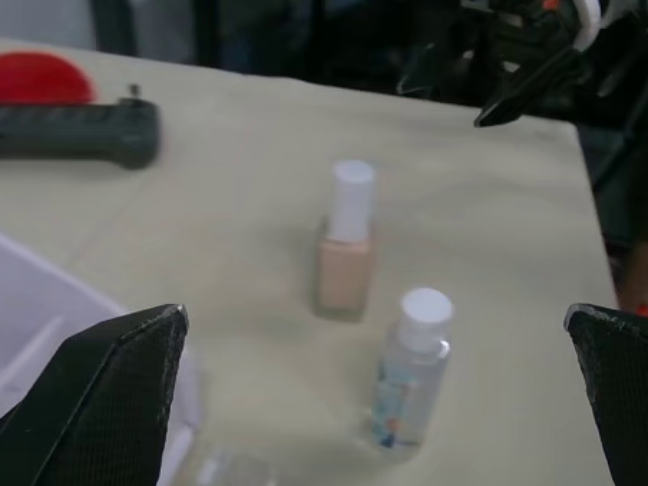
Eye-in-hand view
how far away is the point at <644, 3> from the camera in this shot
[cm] 37.0 centimeters
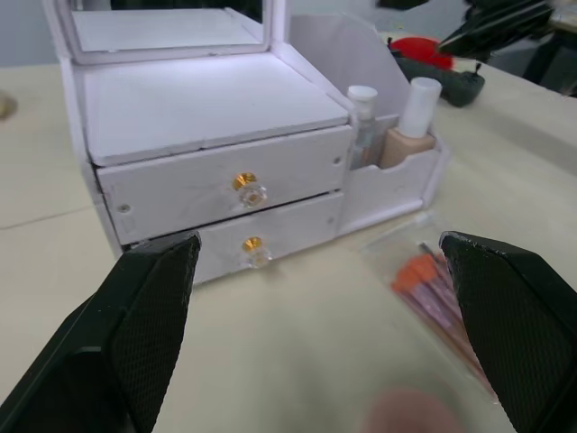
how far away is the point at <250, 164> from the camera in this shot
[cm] 20.9 centimeters
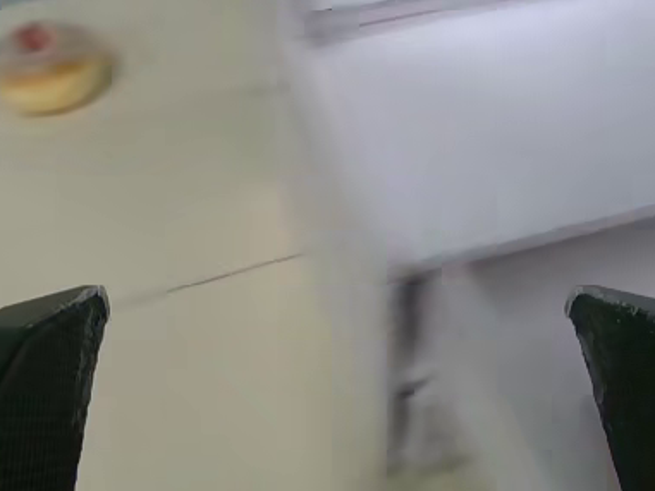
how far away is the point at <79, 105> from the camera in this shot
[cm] 45.4 centimeters
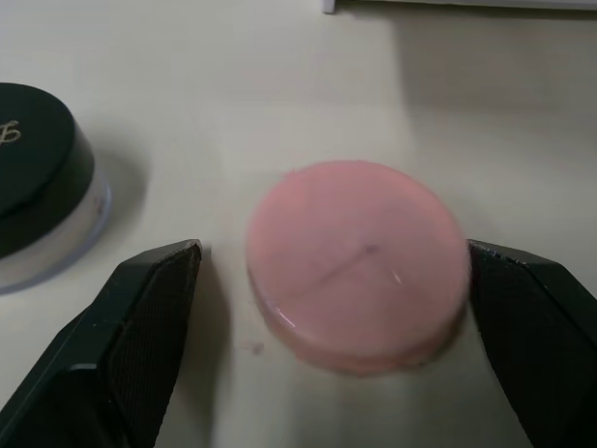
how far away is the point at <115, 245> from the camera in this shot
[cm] 10.1 centimeters
